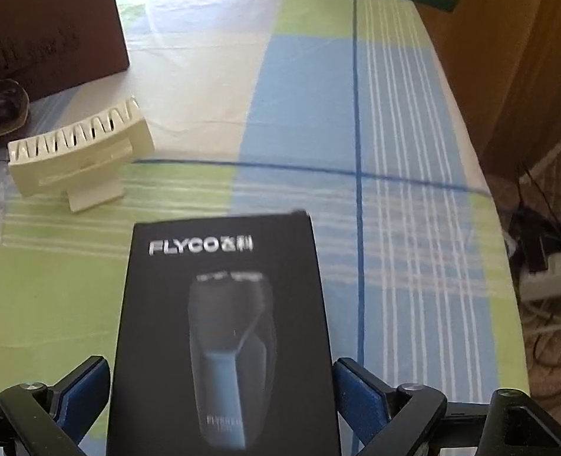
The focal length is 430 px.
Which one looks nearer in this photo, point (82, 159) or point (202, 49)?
point (82, 159)

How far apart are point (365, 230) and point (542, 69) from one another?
25.80 inches

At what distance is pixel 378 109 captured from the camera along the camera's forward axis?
0.31m

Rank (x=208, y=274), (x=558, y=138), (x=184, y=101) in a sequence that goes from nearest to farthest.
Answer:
(x=208, y=274) → (x=184, y=101) → (x=558, y=138)

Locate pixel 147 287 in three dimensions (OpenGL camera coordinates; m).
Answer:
(-0.038, -0.017, -0.123)

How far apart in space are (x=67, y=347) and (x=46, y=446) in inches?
5.86

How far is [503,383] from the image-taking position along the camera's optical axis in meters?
0.19

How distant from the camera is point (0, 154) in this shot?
0.917ft

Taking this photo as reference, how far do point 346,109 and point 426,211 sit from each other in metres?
0.10

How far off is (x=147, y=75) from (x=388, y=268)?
0.799 feet

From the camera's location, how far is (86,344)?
0.641 feet

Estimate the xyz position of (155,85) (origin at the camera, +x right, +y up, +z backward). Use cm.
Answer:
(-9.6, 11.4, -32.6)

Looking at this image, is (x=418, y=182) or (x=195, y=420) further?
(x=418, y=182)

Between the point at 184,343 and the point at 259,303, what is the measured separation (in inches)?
0.92

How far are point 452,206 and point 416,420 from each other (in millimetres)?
203

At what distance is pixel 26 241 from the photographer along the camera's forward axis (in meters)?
0.23

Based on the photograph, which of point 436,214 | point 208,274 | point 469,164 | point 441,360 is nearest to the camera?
point 208,274

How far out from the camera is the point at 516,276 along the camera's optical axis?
1.896 feet

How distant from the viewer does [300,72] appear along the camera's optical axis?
337mm

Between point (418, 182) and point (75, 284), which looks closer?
point (75, 284)

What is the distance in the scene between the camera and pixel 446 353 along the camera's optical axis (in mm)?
201

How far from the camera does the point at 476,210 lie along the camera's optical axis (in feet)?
0.85

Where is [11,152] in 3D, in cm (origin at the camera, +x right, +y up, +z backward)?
(-15.3, 4.6, -21.8)
